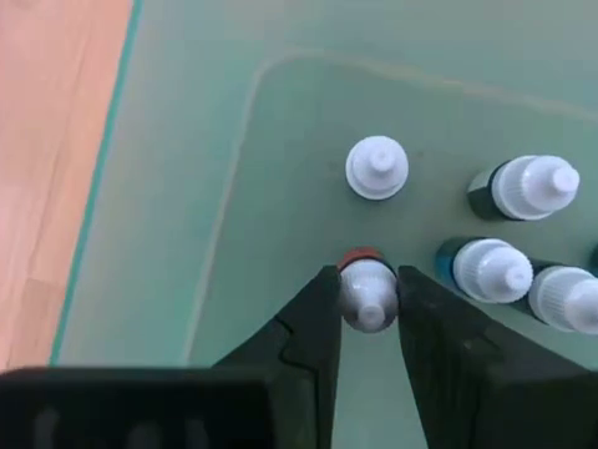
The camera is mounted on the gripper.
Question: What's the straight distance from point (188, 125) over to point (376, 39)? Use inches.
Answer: 3.0 inches

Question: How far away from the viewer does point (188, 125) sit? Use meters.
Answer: 0.157 meters

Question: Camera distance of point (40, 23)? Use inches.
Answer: 6.5 inches

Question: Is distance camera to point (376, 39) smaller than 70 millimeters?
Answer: No

